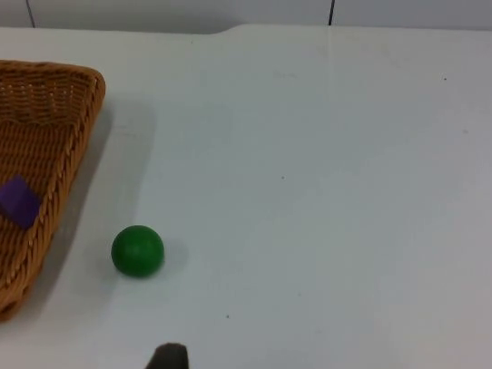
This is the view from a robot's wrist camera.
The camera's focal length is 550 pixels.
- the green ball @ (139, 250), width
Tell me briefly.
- Around 4.3 cm across.
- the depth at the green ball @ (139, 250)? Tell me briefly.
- The green ball @ (139, 250) sits about 44.4 cm away.
